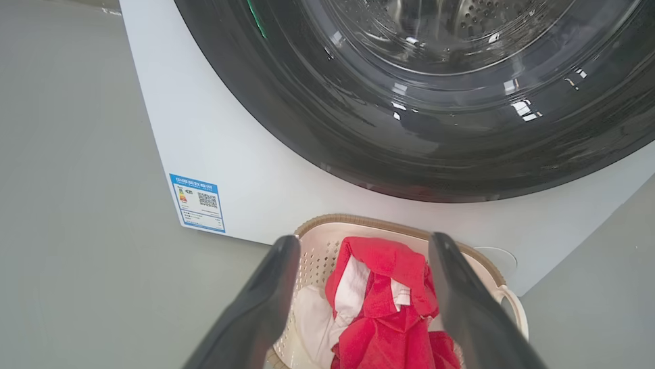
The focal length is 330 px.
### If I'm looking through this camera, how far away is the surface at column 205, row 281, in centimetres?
47.7 cm

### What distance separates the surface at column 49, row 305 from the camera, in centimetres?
42.2 cm

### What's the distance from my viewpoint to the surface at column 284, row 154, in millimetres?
417 mm

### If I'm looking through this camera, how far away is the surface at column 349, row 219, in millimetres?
447 mm

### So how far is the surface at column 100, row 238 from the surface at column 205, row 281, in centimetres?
16.8 cm

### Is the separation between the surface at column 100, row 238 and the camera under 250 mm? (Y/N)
N

